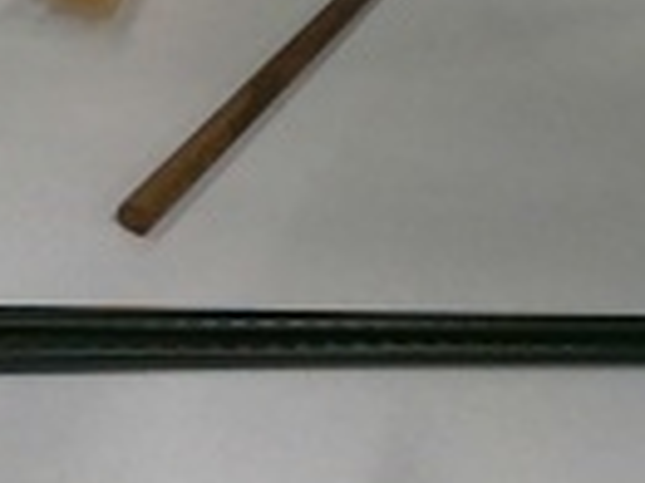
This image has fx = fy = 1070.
In this image, the depth of point (169, 372) is roughly 171 mm.
Point (465, 56) appears at a camera distance of 258 mm.
The distance from the camera to point (76, 7) is 238 mm.
Comparing point (46, 7) with point (27, 450), the nearer to the camera is point (27, 450).
Point (371, 460) sits 169 mm from the camera.
Point (608, 110) lies at roughly 255 mm from the camera.
